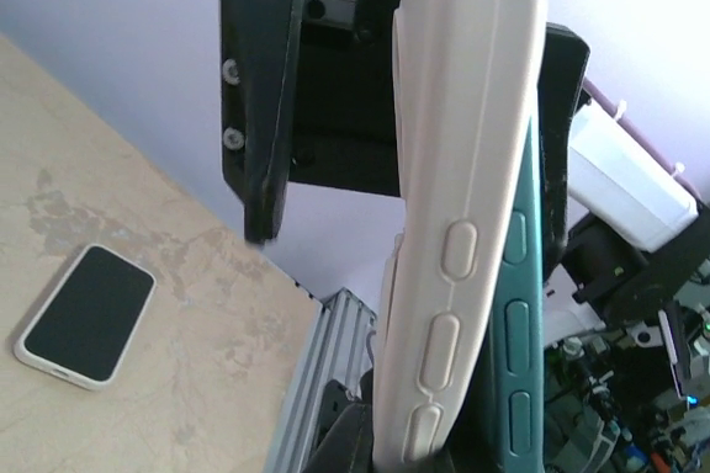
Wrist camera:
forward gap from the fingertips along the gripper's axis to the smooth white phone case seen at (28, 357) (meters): 0.22
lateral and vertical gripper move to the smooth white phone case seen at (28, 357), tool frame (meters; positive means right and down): (-0.28, 0.15)
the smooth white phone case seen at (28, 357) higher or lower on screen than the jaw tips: higher
